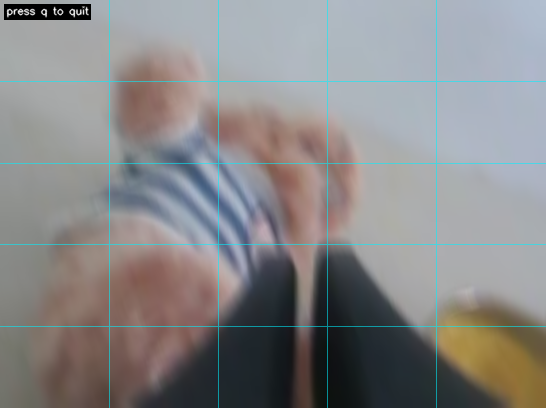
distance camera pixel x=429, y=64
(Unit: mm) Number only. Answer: 663
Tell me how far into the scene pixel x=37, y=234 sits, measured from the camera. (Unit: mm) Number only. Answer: 412
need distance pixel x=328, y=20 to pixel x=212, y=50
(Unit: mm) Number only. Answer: 119
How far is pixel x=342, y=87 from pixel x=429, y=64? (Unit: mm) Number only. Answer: 88
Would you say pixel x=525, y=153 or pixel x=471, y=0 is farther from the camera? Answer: pixel x=525, y=153
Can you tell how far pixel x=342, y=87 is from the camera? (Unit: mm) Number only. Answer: 688
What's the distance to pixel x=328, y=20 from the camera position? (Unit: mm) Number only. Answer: 646
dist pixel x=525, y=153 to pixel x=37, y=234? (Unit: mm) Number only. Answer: 501
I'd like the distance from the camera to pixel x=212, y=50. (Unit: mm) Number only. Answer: 679
